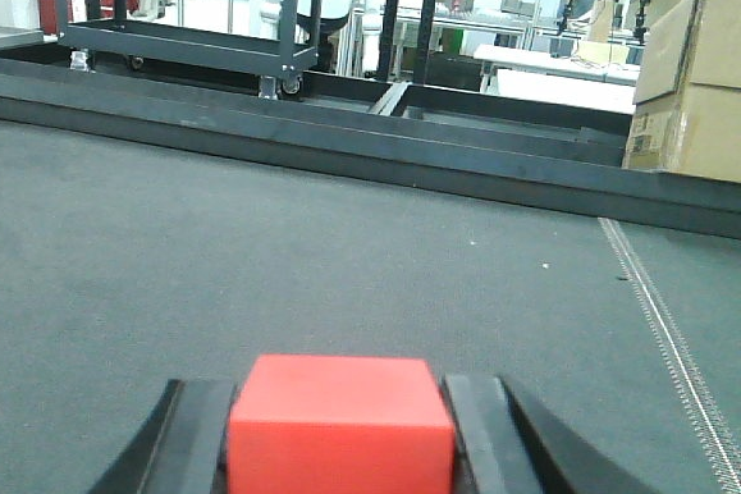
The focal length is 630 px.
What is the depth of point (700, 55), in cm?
84.1
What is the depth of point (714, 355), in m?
0.63
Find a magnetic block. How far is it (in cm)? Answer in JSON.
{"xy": [341, 442], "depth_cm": 9.0}
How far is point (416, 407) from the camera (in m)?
0.09
